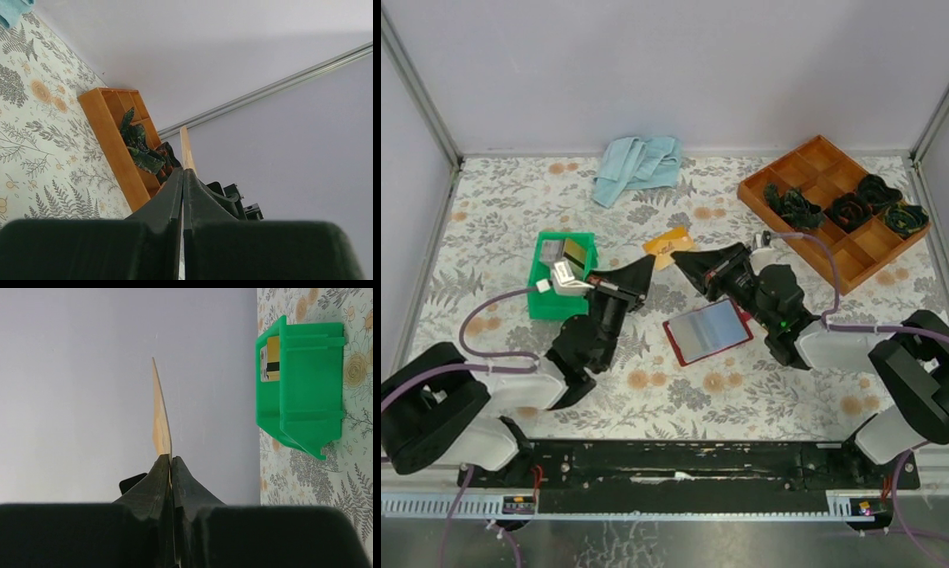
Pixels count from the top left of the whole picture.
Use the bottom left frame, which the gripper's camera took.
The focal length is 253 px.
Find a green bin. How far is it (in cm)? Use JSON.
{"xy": [302, 393], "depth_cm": 31.1}
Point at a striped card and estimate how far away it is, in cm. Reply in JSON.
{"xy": [271, 358], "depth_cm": 35.8}
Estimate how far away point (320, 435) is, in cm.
31.8
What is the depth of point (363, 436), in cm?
28.2
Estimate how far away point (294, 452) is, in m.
0.46
